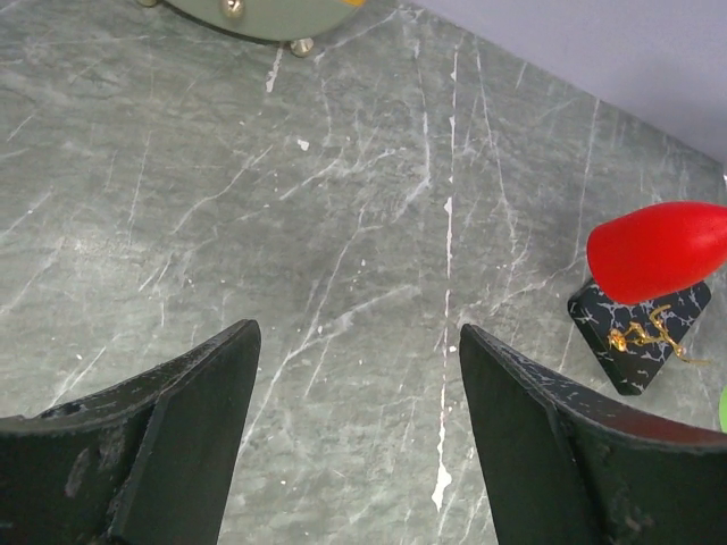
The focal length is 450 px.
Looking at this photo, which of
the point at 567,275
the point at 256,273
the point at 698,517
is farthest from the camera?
the point at 567,275

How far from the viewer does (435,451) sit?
420 mm

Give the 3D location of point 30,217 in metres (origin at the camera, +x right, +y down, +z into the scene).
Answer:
(-0.253, -0.044, 0.334)

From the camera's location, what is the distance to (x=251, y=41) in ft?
1.512

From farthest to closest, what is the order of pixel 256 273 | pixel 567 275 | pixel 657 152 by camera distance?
1. pixel 657 152
2. pixel 567 275
3. pixel 256 273

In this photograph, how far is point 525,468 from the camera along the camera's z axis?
90 mm

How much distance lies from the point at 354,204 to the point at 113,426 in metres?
0.405

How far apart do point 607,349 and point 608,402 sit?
0.514 m

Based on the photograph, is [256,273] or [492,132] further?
[492,132]

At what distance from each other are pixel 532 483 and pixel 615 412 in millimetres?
22

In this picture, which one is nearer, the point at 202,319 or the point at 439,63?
the point at 202,319

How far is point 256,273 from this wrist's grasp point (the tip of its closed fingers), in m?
0.265

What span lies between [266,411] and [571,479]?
1.075ft

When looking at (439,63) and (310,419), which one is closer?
(310,419)

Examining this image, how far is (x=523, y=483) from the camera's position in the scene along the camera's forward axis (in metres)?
0.091

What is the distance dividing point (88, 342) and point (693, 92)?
869mm

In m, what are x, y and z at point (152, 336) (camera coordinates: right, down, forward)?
(-0.165, 0.048, 0.347)

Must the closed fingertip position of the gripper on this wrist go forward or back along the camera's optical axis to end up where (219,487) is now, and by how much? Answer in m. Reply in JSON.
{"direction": "back", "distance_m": 0.037}

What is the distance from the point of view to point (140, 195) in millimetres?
372

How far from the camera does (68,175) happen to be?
13.93 inches

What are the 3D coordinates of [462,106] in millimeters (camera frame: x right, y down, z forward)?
(129, -217, 567)

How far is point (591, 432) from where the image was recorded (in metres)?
0.065

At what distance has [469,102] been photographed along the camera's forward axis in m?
0.575

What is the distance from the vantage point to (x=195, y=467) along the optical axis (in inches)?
3.82

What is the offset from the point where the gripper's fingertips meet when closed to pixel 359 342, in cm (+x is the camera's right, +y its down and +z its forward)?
(-0.4, 4.4, 26.9)

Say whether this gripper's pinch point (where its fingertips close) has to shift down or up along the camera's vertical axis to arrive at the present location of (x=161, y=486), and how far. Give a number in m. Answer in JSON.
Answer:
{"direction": "down", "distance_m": 0.020}

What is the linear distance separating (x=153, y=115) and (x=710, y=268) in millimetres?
488
